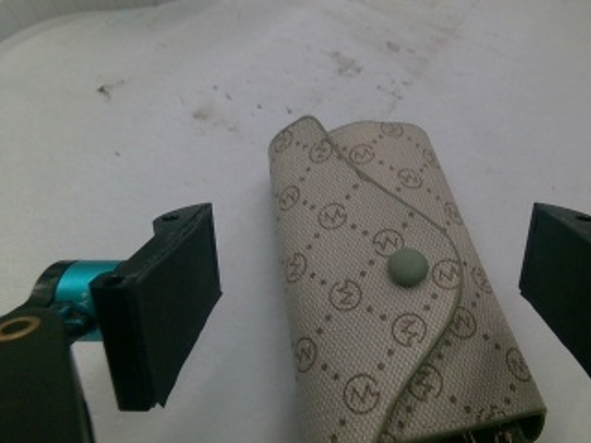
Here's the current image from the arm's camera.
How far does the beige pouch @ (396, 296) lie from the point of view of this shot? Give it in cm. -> 10 cm.
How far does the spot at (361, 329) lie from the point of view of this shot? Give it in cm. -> 10 cm.
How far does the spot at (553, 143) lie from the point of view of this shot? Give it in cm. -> 17 cm.
